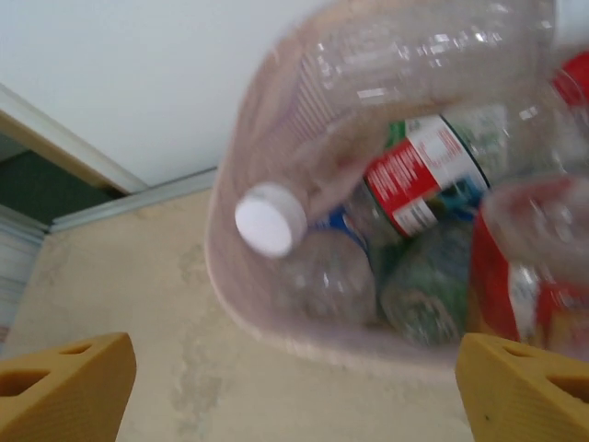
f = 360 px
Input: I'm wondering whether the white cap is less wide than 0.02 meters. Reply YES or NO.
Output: NO.
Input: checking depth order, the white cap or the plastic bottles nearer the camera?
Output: It's the white cap.
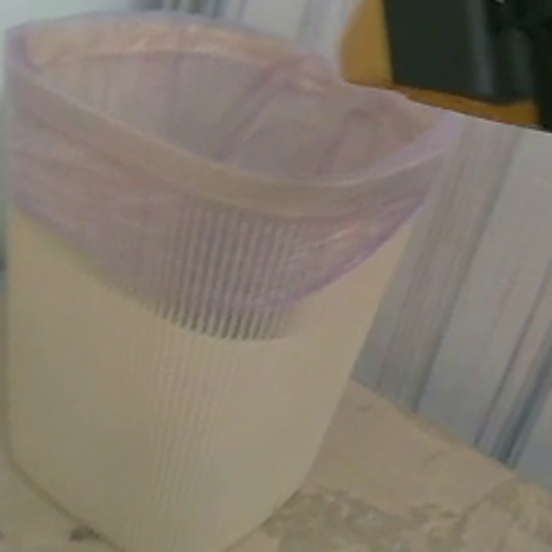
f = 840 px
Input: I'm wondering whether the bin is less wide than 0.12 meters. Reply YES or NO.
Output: NO.
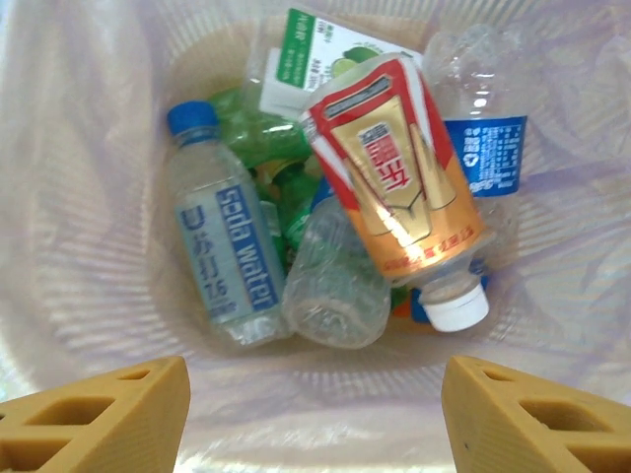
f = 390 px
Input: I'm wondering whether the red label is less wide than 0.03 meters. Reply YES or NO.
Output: NO.
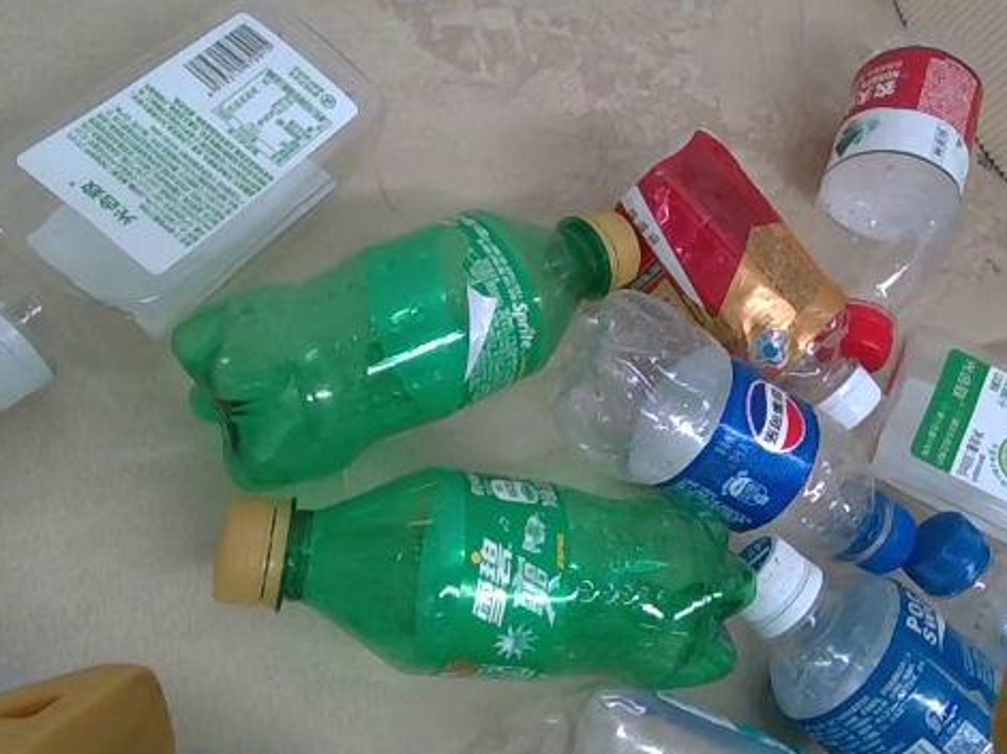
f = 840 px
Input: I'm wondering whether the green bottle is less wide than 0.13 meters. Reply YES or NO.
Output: YES.
